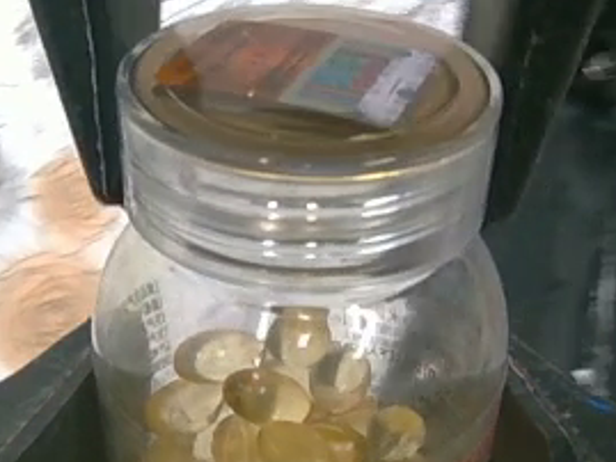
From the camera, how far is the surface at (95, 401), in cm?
11.3 centimetres
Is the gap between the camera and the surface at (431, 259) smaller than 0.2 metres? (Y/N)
Y
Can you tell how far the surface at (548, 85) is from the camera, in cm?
9.7 centimetres
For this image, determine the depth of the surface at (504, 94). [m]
0.099 metres
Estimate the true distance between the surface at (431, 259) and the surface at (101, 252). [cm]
21.1 centimetres
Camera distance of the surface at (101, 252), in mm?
291 millimetres
